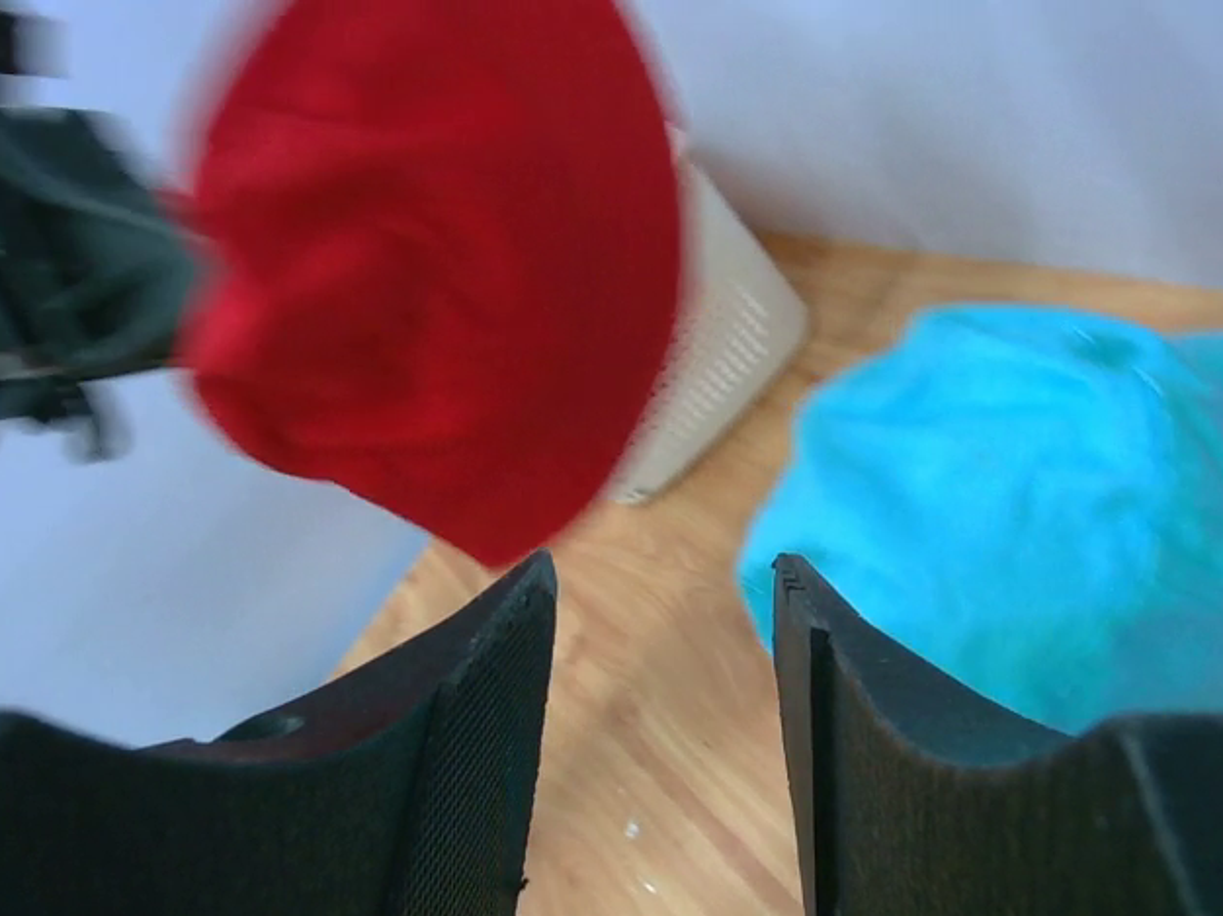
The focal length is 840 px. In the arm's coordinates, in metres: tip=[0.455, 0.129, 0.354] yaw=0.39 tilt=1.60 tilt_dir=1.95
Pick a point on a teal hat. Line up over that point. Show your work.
Teal hat: at (1120, 512)
Going straight down, the gripper lands: below the image
Offset right in the image: about 0.068 m
Offset up in the image: about 0.052 m
Image right, in the arm's axes = (cos(yaw), sin(yaw)) = (cos(0.39), sin(0.39)) = (0.925, 0.380)
Image up, in the arm's axes = (-sin(yaw), cos(yaw)) = (-0.380, 0.925)
Move = offset right * image right + offset up * image up = 0.068 * (0.925, 0.380) + 0.052 * (-0.380, 0.925) = (0.043, 0.074) m
New position = tip + move = (0.455, 0.129) + (0.043, 0.074) = (0.498, 0.203) m
Distance to move = sqrt(0.043^2 + 0.074^2) = 0.086 m
Lined up to begin with (within 0.02 m)? 0.086 >= 0.02, so no
